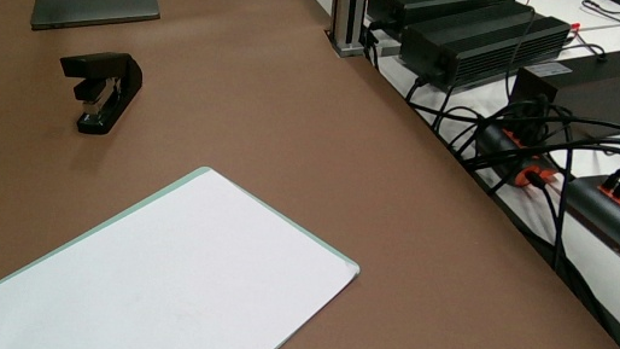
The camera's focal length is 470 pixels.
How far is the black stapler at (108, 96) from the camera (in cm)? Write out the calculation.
Real size ~ 8.4 cm
Edges: (97, 54), (115, 122)
Size in pixels = sqrt((115 - 97)**2 + (122 - 54)**2) = 70 px
Distance from the camera = focal length * real size / size in pixels = 470 * 8.4 / 70 = 56.4 cm
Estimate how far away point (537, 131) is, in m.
0.499
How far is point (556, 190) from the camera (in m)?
0.517
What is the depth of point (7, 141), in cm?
55.1
